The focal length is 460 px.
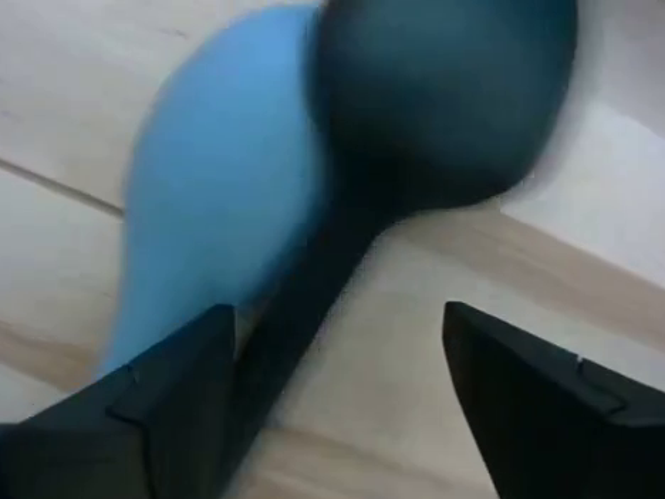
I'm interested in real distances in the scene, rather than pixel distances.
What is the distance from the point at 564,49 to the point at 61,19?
0.125 metres

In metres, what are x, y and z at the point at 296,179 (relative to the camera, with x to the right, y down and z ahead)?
(-0.009, -0.016, 0.109)

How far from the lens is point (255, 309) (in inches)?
4.37

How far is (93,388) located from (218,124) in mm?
67

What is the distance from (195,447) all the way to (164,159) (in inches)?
2.62

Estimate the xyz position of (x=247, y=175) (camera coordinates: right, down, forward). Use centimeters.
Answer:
(-2.0, -1.7, 10.8)

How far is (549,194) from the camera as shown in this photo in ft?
0.451

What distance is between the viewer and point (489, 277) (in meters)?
0.133

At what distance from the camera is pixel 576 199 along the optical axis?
0.139 m

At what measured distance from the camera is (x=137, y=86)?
11.8 cm

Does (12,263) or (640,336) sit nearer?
(12,263)

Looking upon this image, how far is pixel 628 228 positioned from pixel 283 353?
0.108m

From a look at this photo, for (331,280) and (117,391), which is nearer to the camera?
(117,391)

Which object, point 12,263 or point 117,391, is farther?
point 12,263

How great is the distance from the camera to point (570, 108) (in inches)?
5.52

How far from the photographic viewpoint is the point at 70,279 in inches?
4.42

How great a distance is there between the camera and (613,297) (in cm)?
13.9

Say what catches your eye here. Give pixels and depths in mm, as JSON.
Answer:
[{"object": "black spoon", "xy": [421, 124], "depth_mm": 102}]
